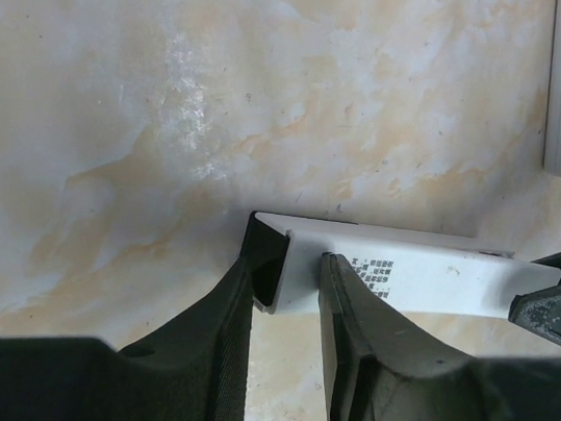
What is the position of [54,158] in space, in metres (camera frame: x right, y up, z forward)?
(-0.058, 0.013, 0.117)

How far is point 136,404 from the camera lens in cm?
3.9

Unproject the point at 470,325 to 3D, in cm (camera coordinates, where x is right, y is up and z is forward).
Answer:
(11.8, -7.1, 27.6)

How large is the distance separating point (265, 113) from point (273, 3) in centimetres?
3.3

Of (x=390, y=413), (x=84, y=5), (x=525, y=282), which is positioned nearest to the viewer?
(x=390, y=413)

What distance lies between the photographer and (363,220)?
0.623 ft

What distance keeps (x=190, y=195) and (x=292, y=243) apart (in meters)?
0.035

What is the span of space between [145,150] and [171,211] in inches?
0.82

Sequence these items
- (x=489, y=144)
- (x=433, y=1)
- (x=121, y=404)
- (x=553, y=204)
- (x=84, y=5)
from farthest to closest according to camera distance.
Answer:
(x=553, y=204) → (x=489, y=144) → (x=433, y=1) → (x=84, y=5) → (x=121, y=404)

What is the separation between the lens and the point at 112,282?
0.451 ft

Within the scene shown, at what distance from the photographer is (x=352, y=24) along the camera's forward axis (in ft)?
0.505

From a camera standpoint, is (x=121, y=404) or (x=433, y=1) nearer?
(x=121, y=404)

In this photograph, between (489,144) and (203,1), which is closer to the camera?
(203,1)

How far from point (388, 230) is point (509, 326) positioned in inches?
7.18

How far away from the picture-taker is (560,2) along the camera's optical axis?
212mm

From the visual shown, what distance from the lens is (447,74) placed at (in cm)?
18.9

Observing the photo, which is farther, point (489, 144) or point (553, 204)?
point (553, 204)

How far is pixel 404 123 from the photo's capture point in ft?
0.604

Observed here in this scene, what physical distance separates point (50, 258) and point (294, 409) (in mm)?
132

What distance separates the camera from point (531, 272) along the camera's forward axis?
0.662ft

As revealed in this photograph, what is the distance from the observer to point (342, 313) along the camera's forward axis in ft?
0.359

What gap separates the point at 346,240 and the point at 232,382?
71 millimetres

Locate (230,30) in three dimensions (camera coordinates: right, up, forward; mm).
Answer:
(-15, 53, 132)
